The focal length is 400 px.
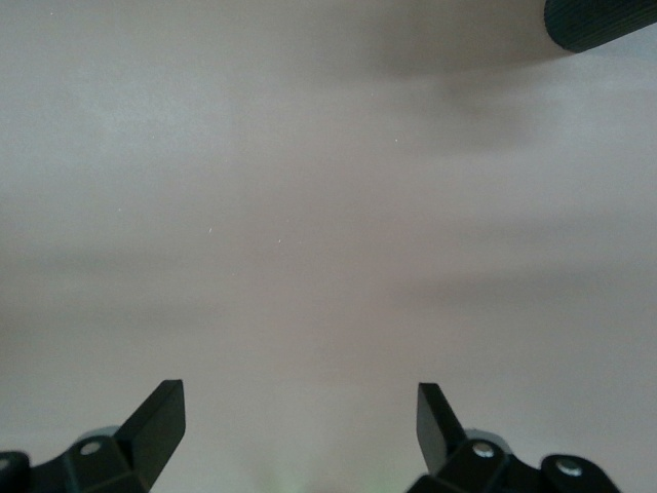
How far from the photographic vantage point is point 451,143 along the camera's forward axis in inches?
20.52

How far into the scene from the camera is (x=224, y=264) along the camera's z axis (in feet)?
1.870

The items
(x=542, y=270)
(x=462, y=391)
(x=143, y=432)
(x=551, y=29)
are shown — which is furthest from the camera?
(x=462, y=391)

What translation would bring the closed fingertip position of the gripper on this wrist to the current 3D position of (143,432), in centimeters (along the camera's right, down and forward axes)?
(-4.5, -0.5, -4.8)

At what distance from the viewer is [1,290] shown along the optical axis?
0.590 m

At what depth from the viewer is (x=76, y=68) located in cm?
51.4

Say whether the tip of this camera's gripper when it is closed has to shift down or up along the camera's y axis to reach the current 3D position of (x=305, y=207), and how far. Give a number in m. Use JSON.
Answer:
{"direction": "up", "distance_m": 0.115}

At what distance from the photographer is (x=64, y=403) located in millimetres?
633

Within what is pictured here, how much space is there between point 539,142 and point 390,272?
0.261 metres

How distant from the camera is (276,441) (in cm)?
63.6

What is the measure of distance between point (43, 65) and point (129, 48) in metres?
0.118

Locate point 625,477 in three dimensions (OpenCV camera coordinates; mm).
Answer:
(469, 364, 628)

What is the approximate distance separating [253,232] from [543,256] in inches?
16.05

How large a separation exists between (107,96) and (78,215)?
0.171 metres

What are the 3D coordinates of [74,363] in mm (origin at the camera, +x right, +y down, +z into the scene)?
(-402, 180, 615)

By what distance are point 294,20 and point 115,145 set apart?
0.950 ft

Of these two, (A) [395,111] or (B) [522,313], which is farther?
(B) [522,313]

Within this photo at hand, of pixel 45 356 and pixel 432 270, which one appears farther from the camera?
pixel 45 356

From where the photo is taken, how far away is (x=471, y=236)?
0.549 metres

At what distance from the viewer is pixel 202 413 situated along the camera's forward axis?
62.9cm

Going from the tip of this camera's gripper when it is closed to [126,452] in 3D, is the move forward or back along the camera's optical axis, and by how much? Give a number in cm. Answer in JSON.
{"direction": "back", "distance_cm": 5.0}

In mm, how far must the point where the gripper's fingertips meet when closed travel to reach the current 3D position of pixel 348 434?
524

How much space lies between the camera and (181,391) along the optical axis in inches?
6.21

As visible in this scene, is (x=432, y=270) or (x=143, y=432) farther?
(x=432, y=270)

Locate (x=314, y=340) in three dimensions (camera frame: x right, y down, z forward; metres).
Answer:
(-0.025, 0.138, 0.593)

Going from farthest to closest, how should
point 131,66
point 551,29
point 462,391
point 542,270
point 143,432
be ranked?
point 462,391 → point 542,270 → point 131,66 → point 551,29 → point 143,432

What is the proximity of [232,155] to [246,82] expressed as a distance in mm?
95
